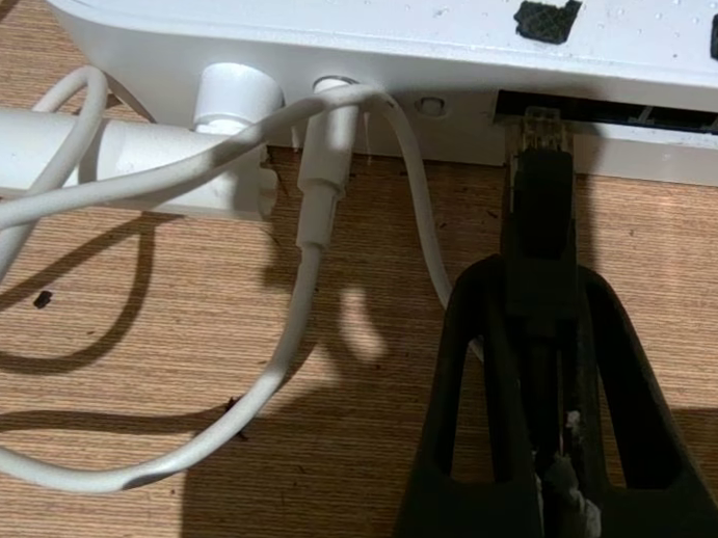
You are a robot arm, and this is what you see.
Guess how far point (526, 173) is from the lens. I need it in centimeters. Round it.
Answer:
11 centimeters.
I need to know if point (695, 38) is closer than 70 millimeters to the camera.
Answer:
No.
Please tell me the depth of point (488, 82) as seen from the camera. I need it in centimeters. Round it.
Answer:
11 centimeters.
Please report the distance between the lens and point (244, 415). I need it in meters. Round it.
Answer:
0.11 meters.
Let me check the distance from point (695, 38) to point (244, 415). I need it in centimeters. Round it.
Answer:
9 centimeters.
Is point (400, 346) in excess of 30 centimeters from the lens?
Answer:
No.
